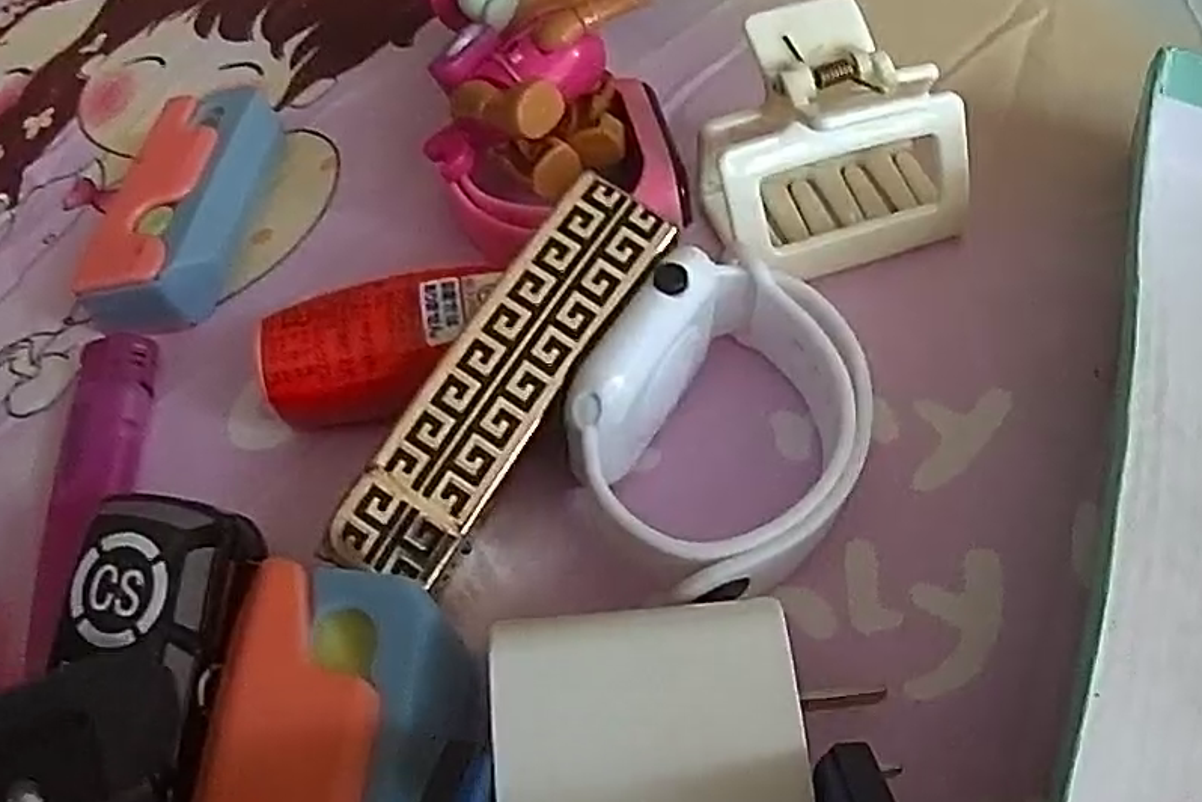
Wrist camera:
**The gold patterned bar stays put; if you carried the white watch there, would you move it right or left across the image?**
left

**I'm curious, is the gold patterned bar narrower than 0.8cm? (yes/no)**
no

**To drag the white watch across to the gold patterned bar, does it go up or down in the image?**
down

